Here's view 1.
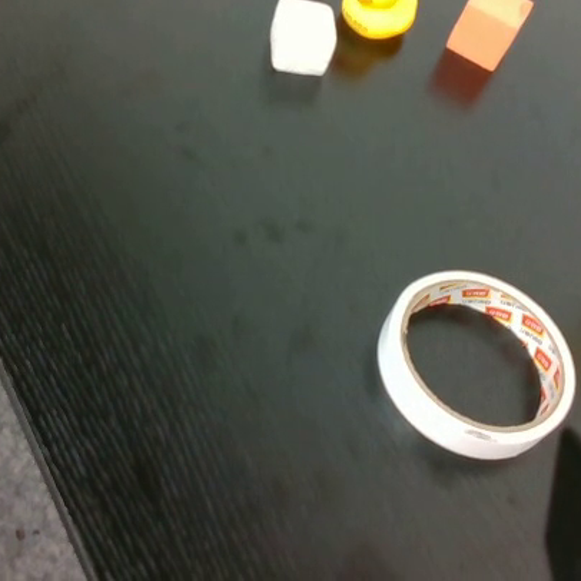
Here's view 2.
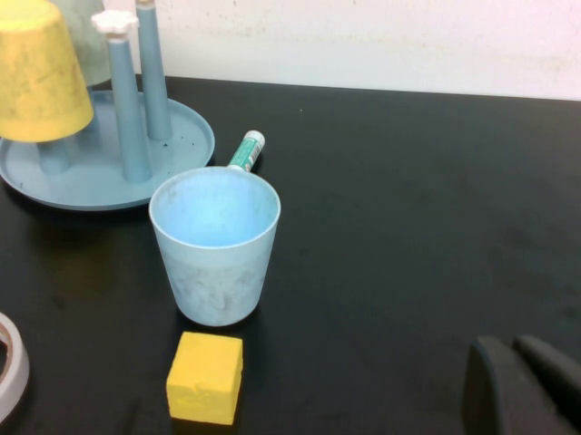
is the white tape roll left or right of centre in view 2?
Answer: Left.
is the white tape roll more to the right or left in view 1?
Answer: Right.
